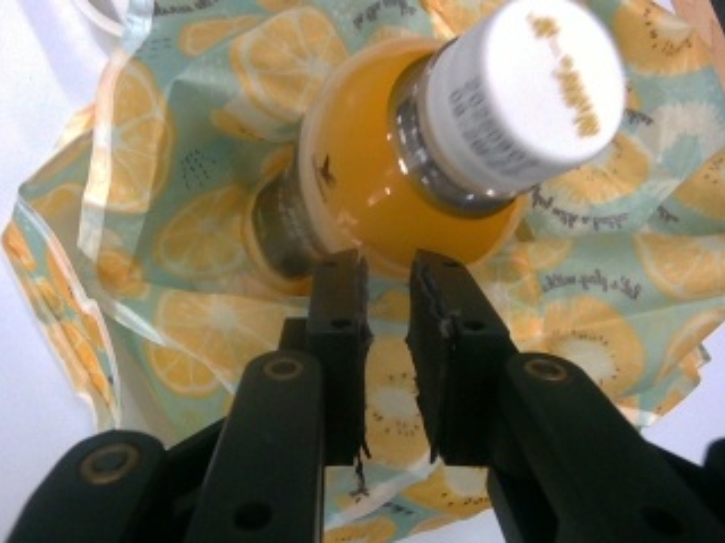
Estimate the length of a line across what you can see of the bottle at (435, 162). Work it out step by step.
Actual span ≈ 4.6 cm
Endpoints: (396, 40), (468, 262)
Span in pixels = √((468 − 396)² + (262 − 40)²) = 233 px
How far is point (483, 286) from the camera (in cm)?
18.3
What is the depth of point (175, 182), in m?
0.173
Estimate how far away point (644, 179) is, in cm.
20.4
